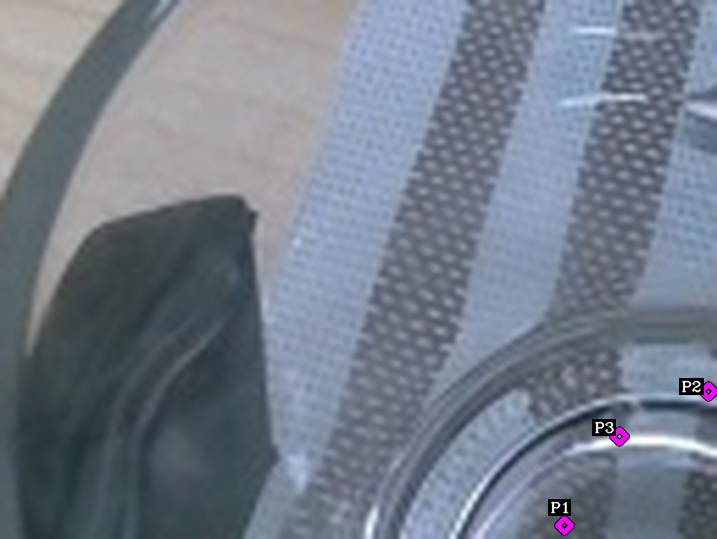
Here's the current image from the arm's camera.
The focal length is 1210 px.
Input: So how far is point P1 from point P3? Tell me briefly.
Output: Around 1.4 centimeters, point to point.
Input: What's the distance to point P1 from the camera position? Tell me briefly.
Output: About 13.9 centimeters.
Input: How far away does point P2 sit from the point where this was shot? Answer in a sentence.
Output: That's 14.8 centimeters.
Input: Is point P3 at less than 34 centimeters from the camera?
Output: yes
